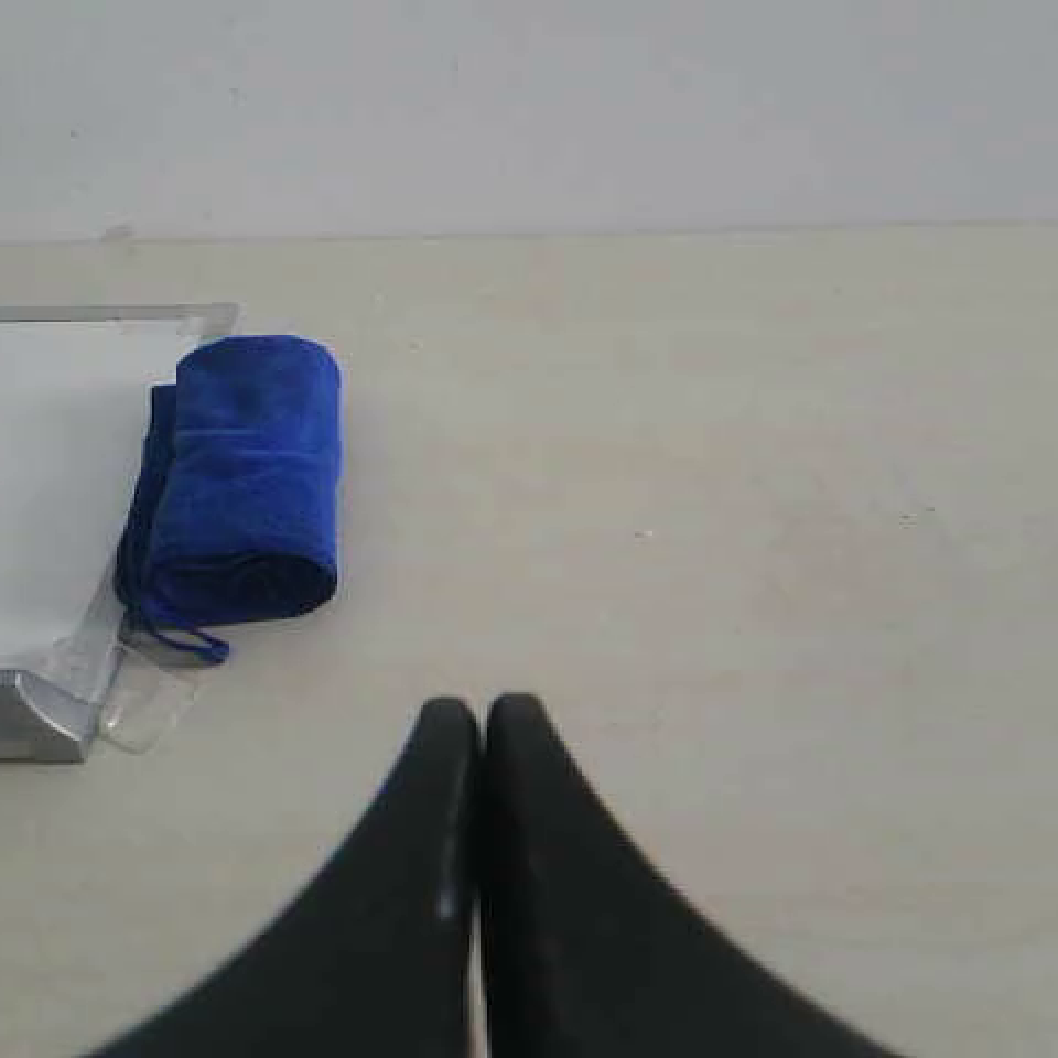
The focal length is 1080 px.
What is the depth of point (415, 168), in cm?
64.7
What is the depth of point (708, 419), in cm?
49.4
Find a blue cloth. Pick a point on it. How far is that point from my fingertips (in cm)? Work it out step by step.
Where the fingertips would meet: at (485, 772), depth ~ 12.0 cm
Blue cloth: at (243, 472), depth ~ 40.2 cm
Ahead = object depth - fingertip depth = 40.2 - 12.0 = 28.2 cm
Right of the fingertips ~ -9.1 cm
Down from the fingertips ~ -3.6 cm
Straight-line distance = sqrt(ahead**2 + right**2 + down**2) = sqrt(28.2**2 + (-9.1)**2 + (-3.6)**2) = 29.8 cm
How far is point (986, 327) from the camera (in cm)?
56.0
